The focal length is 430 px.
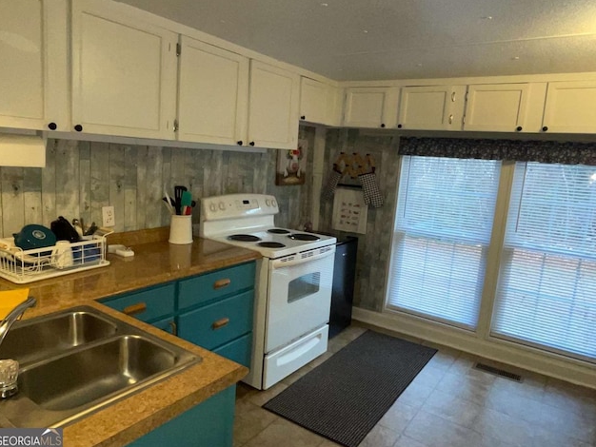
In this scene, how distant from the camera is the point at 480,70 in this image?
2.96 meters

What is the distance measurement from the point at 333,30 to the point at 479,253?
2301 millimetres

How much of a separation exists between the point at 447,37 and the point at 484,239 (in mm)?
1907

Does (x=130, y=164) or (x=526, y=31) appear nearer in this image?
(x=526, y=31)

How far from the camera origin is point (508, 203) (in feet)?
11.4

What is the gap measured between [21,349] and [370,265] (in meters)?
3.16

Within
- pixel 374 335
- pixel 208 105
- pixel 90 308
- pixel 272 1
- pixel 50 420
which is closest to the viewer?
pixel 50 420

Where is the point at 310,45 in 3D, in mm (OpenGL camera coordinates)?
(77, 1069, -2595)

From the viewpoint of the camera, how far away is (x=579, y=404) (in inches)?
117

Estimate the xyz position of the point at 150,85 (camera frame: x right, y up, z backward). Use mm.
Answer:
(-766, 722, -2260)

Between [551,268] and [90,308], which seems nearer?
[90,308]

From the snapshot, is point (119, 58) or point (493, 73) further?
point (493, 73)

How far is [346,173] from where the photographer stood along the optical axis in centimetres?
415

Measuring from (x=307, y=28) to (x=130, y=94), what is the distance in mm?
969

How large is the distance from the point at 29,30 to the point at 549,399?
3678mm

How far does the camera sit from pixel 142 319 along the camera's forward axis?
2026mm

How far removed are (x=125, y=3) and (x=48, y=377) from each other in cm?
170

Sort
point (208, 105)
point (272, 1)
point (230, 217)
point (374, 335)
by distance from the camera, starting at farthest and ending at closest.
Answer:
point (374, 335), point (230, 217), point (208, 105), point (272, 1)

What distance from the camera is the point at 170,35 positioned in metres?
2.31

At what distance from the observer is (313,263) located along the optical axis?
10.2 ft

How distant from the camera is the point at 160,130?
236 cm

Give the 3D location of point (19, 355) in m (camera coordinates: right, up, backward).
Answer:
(-0.92, -0.44, -1.44)

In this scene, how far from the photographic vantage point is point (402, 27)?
7.03 ft
